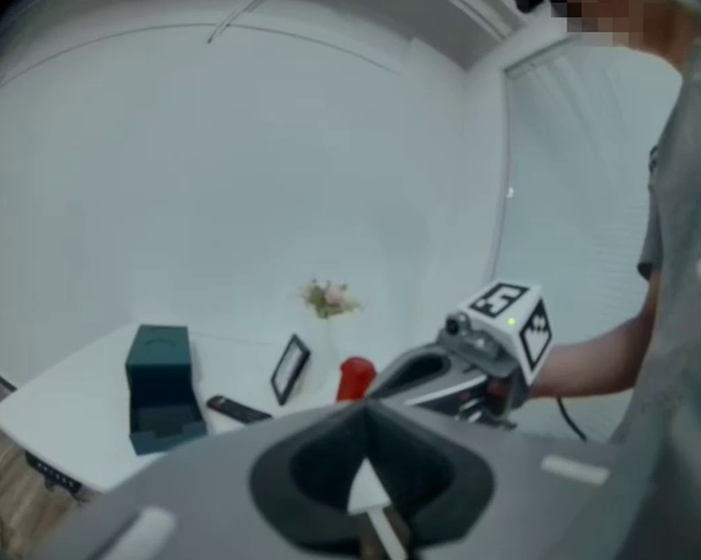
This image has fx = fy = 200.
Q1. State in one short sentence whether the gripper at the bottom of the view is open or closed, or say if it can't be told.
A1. It's hard to tell from this view whether the gripper is open or closed.

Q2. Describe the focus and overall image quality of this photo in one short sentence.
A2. The image is somewhat soft and blurry, with wide-angle distortion that curves straight lines.

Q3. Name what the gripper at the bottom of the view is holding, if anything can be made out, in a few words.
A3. Nothing clearly visible

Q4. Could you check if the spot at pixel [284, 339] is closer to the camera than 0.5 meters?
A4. nope

